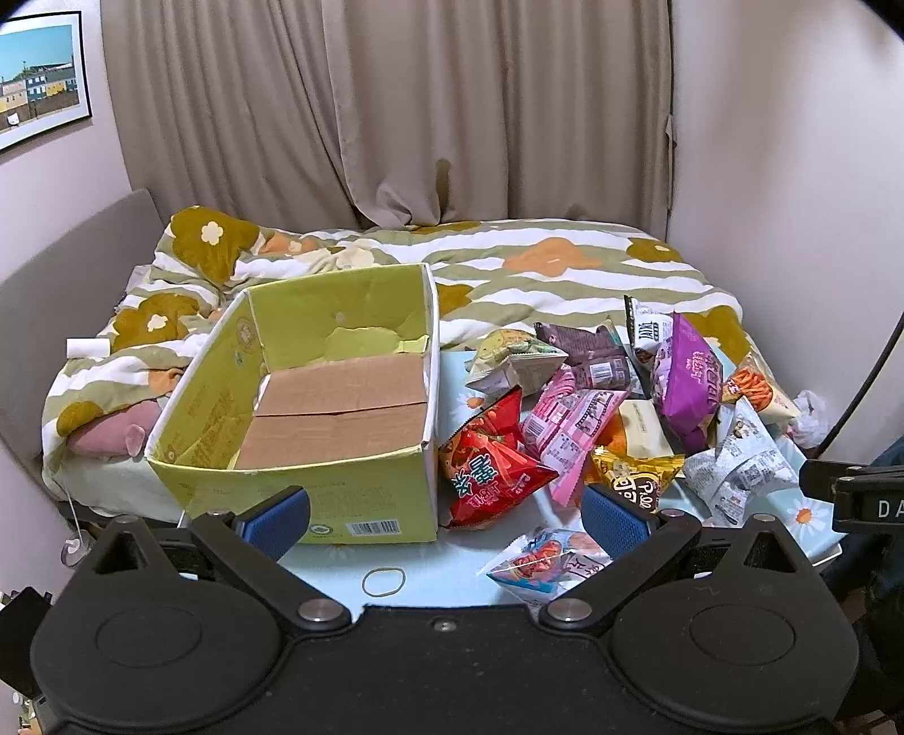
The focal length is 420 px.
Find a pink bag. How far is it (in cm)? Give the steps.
Pixel: (565, 424)
Edge pixels: (528, 415), (592, 447)
Size in the image = √((592 − 528)² + (447 − 415)²) = 72 px
Actual size ≈ 6.6 cm
Distance from the camera = focal length × actual size / size in the image = 420 × 6.6 / 72 = 38.5 cm
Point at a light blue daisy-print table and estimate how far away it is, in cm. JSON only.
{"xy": [429, 565], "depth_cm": 34.0}
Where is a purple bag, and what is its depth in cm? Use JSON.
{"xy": [686, 379], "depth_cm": 35.7}
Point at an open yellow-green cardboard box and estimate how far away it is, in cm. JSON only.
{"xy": [316, 396], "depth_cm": 50.5}
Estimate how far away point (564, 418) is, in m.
0.365
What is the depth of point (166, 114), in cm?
107.4
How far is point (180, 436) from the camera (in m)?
0.336
